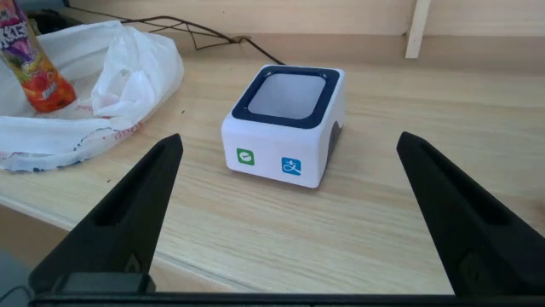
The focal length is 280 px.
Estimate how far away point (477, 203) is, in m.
0.082
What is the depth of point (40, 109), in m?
0.441
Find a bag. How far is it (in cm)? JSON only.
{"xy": [128, 77], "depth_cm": 39.4}
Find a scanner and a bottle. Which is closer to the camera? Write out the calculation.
Scanner: at (285, 128), depth ≈ 24.4 cm
Bottle: at (38, 72), depth ≈ 41.4 cm
Compare the depths: 24.4 < 41.4
Closer: scanner
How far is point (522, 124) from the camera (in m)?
0.299
